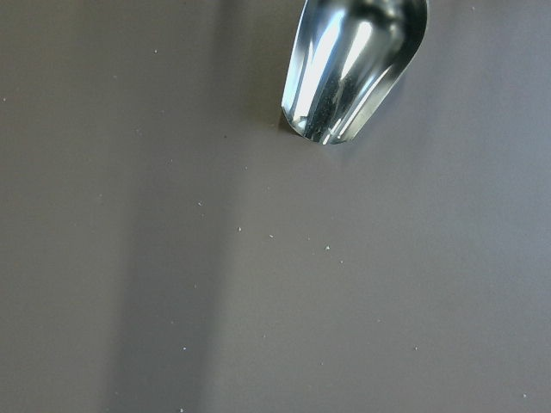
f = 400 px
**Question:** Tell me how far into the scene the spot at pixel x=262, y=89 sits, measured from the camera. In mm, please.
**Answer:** 352 mm

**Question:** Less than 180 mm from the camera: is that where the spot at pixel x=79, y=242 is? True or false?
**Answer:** False

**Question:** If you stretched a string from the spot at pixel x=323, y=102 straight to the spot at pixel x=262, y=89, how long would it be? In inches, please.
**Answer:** 2.3 in

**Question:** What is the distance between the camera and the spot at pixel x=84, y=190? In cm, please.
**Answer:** 35.7 cm

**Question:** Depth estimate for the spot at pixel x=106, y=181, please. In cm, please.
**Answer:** 35.7 cm

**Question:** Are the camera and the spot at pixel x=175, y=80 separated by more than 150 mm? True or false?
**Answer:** True

